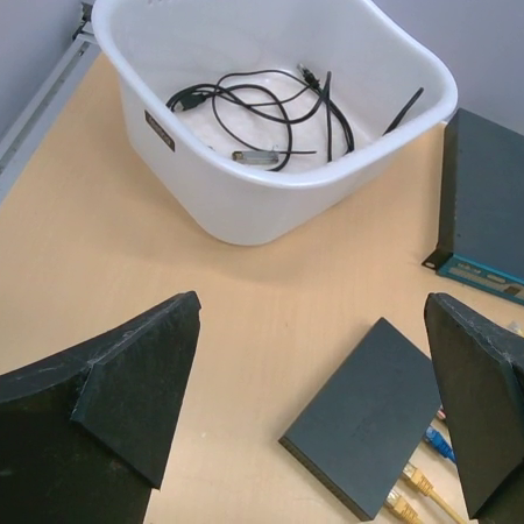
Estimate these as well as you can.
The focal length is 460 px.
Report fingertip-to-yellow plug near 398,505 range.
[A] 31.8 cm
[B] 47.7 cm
A
